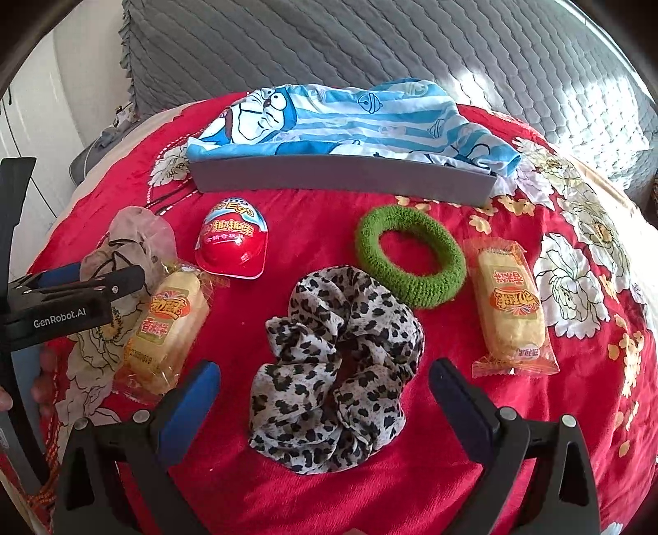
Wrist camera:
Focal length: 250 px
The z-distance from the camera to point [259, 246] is 168 mm.
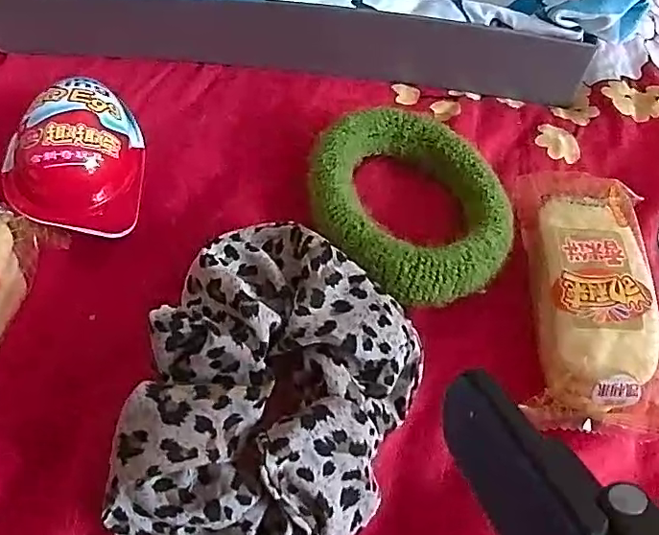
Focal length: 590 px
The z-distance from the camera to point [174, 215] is 214 mm.
